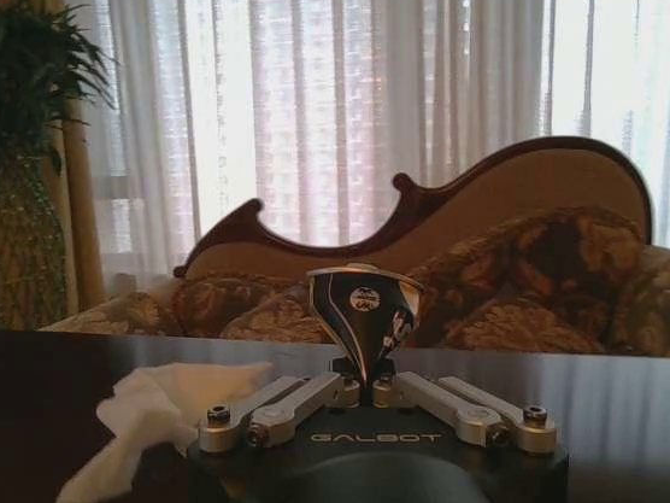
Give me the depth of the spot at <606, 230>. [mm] about 1288 mm
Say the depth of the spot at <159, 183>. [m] about 2.474 m
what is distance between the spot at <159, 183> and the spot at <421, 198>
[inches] about 58.2 in
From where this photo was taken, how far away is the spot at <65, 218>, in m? about 2.380 m
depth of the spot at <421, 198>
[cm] about 165.7 cm
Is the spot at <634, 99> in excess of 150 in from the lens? no
